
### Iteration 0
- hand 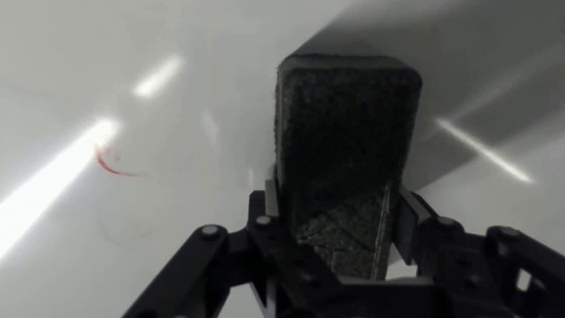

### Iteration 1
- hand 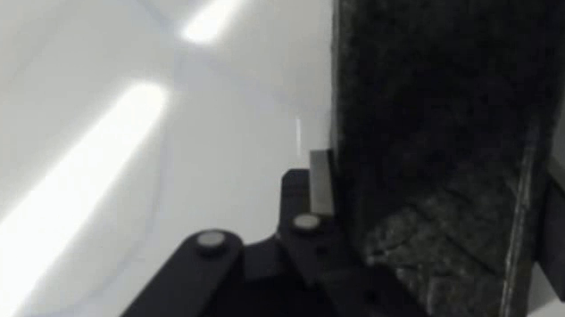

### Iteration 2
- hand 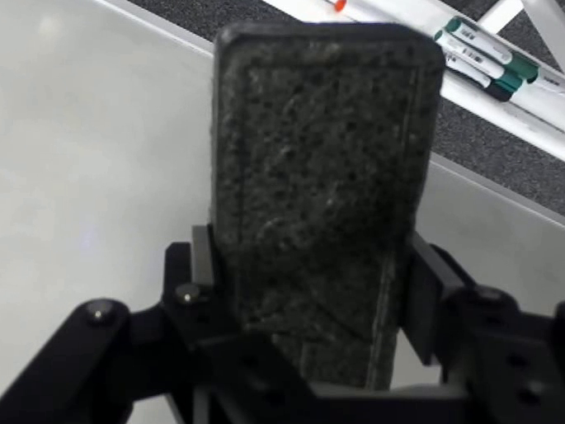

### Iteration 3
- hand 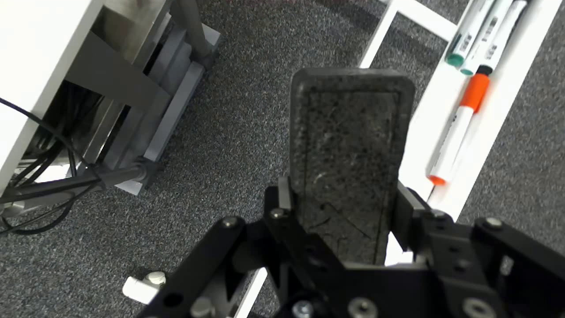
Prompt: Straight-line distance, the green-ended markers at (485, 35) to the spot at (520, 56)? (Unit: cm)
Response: 4.7 cm

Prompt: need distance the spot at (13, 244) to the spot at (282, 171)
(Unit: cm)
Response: 94.8 cm

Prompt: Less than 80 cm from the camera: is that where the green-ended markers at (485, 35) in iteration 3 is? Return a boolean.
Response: true

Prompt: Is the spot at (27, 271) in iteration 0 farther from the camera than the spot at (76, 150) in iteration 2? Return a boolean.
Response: false

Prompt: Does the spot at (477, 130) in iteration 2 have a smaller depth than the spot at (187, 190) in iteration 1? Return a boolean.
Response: false

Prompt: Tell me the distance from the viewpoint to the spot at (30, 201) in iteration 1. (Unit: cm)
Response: 18.7 cm

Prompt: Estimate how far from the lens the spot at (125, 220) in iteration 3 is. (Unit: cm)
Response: 106.1 cm

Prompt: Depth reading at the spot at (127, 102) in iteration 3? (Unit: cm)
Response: 69.2 cm

